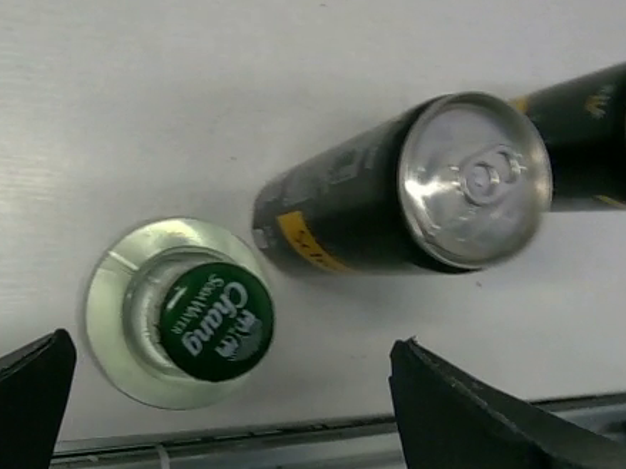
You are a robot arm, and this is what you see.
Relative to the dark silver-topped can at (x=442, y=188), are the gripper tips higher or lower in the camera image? lower
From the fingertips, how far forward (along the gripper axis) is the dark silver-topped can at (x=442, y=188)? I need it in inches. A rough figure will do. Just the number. 2
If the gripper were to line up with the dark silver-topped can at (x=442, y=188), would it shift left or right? right
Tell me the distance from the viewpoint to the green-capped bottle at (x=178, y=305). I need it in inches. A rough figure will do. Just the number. 5
